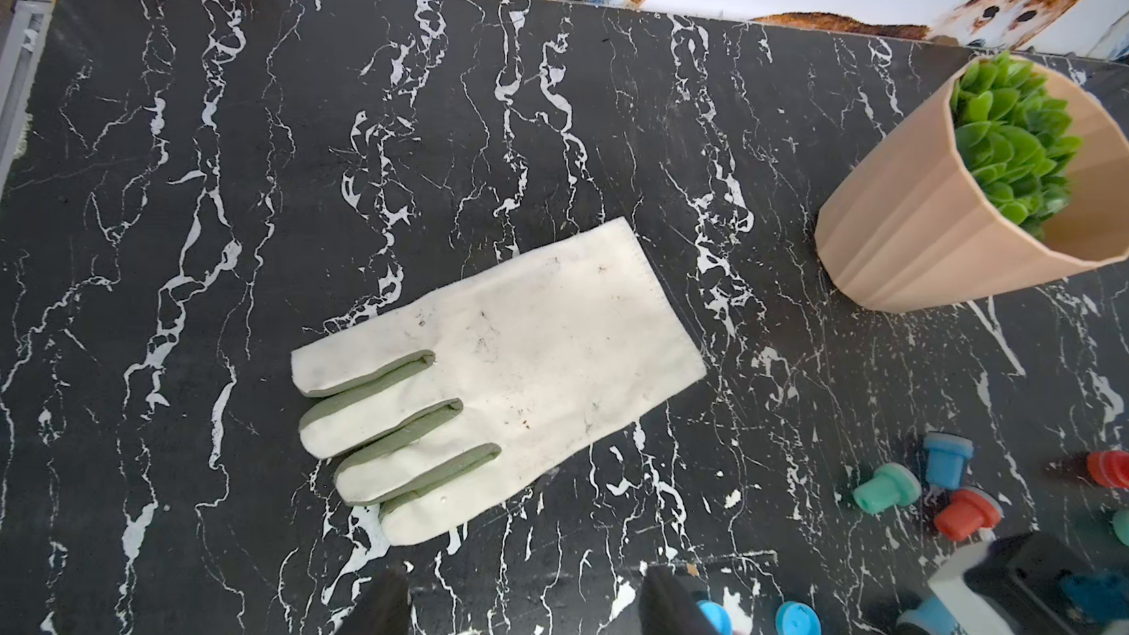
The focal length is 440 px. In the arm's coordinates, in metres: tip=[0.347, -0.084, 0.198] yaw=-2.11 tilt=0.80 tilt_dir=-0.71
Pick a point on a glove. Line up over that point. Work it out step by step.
Glove: at (493, 376)
Spot straight below the gripper: (478, 530)
Error right in the image ≈ 0.006 m
Error up in the image ≈ 0.089 m
Image right, in the arm's axes = (cos(yaw), sin(yaw)) = (cos(-2.11), sin(-2.11)) = (-0.513, -0.858)
Image up, in the arm's axes = (-sin(yaw), cos(yaw)) = (0.858, -0.513)
Move = error right * image right + error up * image up = 0.006 * (-0.513, -0.858) + 0.089 * (0.858, -0.513) = (0.073, -0.051) m
Target = tip + move = (0.347, -0.084) + (0.073, -0.051) = (0.420, -0.135) m
Distance to move = sqrt(0.073^2 + (-0.051)^2) = 0.089 m
Already lined up (within 0.02 m)? 0.089 >= 0.02, so no
